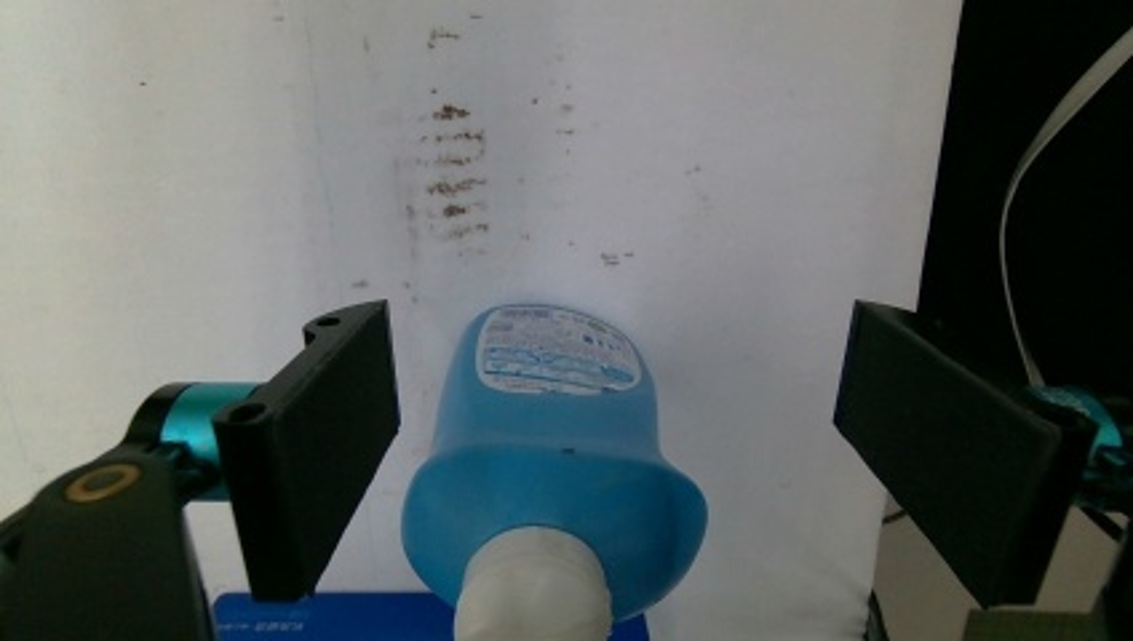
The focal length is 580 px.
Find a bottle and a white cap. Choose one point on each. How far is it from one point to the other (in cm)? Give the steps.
Bottle: pixel (551, 516), depth ≈ 13.5 cm
White cap: pixel (535, 594), depth ≈ 11.8 cm
Offset in the image plane ≈ 1.0 cm
Depth offset = 13.5 − 11.8 = 1.7 cm
Straight-line distance = √(offset in the image plane² + depth offset²) = √(1.0² + 1.7²) = 2.0 cm
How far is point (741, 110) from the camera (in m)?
0.28
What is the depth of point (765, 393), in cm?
31.6
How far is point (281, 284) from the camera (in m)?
0.29
